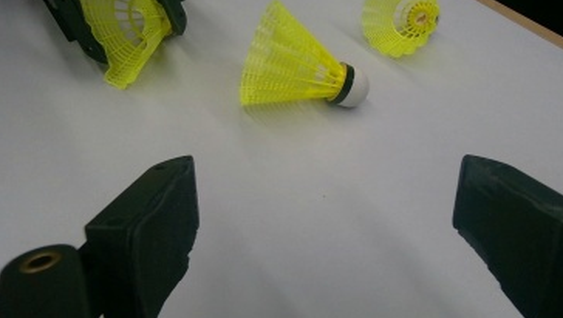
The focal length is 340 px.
How far from the camera would you say the point at [494, 196] is? Round it. -> Approximately 3 inches.
How much further away from here is the point at [95, 94] than the point at [119, 277]? Round it. -> Approximately 6 inches.
depth from camera for the point at [354, 70]
Round it. -> Approximately 8 inches.
Which sits further from the lens, the point at [450, 31] or the point at [279, 88]? -> The point at [450, 31].
Compute the depth of the point at [155, 294] in camera coordinates. Round it. -> Approximately 3 inches.
How far is it from the point at [354, 70] over to the point at [95, 94]? Round it. -> Approximately 6 inches.
